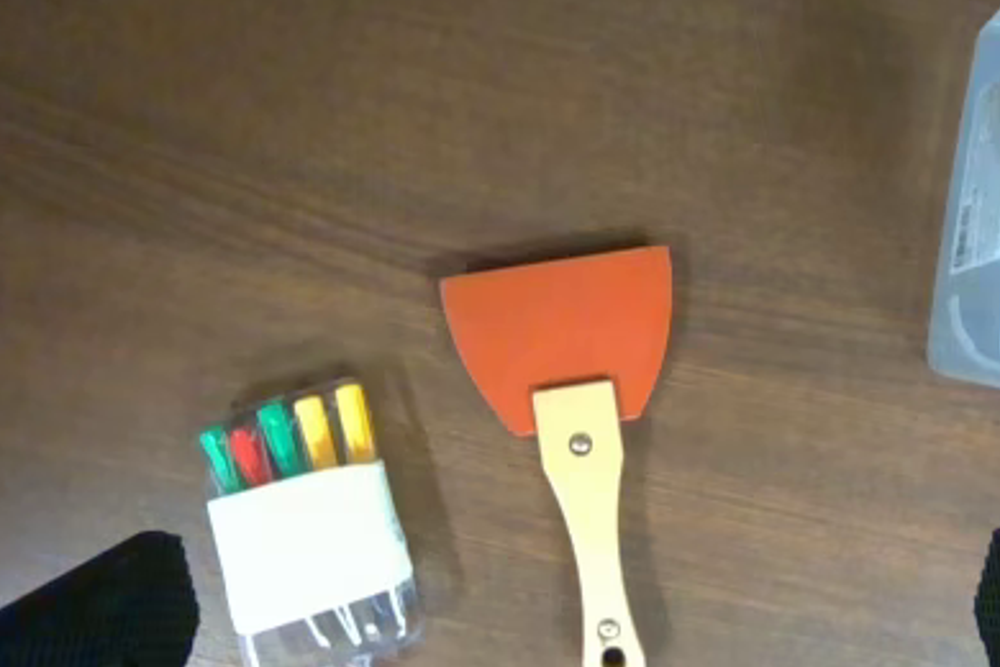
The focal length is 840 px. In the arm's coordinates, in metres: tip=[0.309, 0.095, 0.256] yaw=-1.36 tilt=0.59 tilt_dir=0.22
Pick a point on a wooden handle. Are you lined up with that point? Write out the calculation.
Wooden handle: pixel (575, 409)
Spot straight below the gripper: (594, 442)
Offset right in the picture ~ -0.007 m
Offset up in the picture ~ 0.013 m
Picture right, in the arm's axes = (cos(yaw), sin(yaw)) = (cos(-1.36), sin(-1.36)) = (0.209, -0.978)
Picture up, in the arm's axes = (-sin(yaw), cos(yaw)) = (0.978, 0.209)
Move = offset right * picture right + offset up * picture up = -0.007 * (0.209, -0.978) + 0.013 * (0.978, 0.209) = (0.011, 0.010) m
Goal = tip + move = (0.309, 0.095) + (0.011, 0.010) = (0.320, 0.105) m
Distance to move = sqrt(0.011**2 + 0.010**2) = 0.015 m
Lined up (within 0.02 m)? 0.015 < 0.02, so yes
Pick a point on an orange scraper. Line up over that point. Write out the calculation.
Orange scraper: pixel (557, 324)
Spot straight below the gripper: (594, 442)
Offset right in the picture ~ -0.016 m
Offset up in the picture ~ 0.048 m
Picture right, in the arm's axes = (cos(yaw), sin(yaw)) = (cos(-1.36), sin(-1.36)) = (0.209, -0.978)
Picture up, in the arm's axes = (-sin(yaw), cos(yaw)) = (0.978, 0.209)
Move = offset right * picture right + offset up * picture up = -0.016 * (0.209, -0.978) + 0.048 * (0.978, 0.209) = (0.044, 0.026) m
Goal = tip + move = (0.309, 0.095) + (0.044, 0.026) = (0.353, 0.121) m
Distance to move = sqrt(0.044**2 + 0.026**2) = 0.051 m
Lined up to begin with (within 0.02 m)? 0.051 >= 0.02, so no
